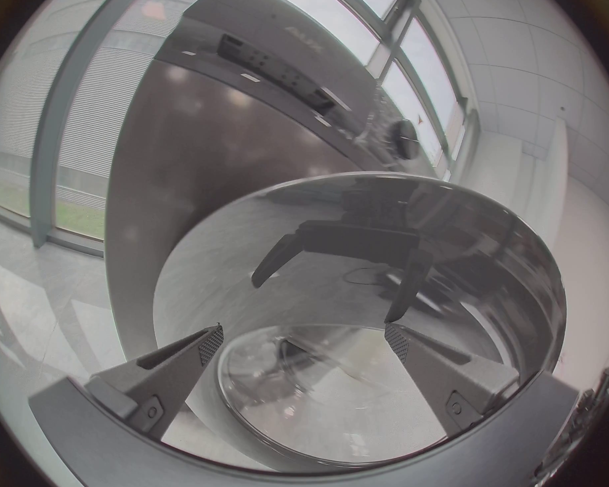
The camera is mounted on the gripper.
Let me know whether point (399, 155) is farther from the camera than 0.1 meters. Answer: Yes
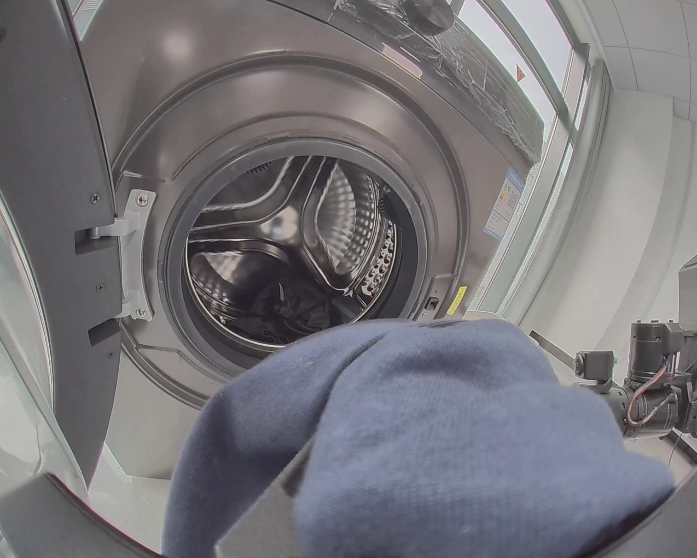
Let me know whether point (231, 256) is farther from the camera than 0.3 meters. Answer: Yes
